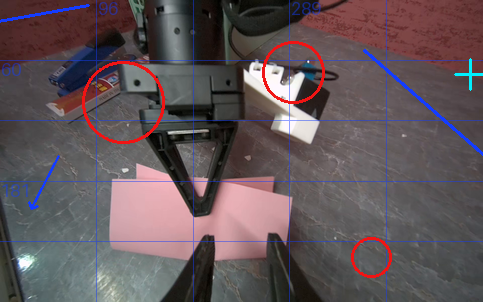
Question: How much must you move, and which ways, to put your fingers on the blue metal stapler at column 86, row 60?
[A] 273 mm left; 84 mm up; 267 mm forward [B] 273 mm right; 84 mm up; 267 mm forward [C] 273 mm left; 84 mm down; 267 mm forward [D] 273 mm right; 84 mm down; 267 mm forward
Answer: A

